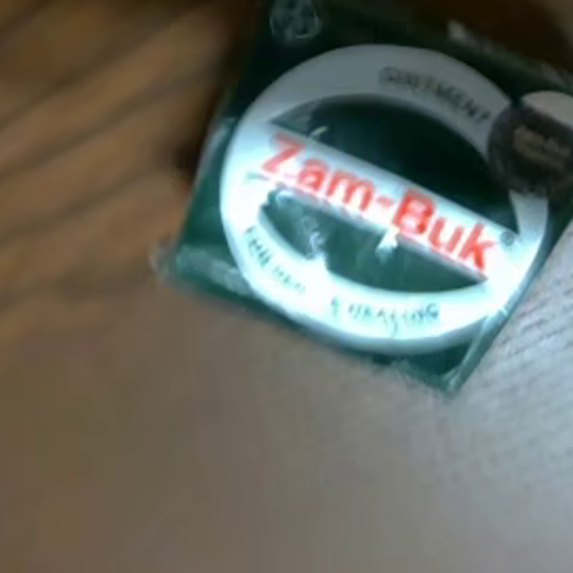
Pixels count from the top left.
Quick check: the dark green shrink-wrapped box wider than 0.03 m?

yes

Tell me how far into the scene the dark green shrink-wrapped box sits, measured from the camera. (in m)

0.112 m

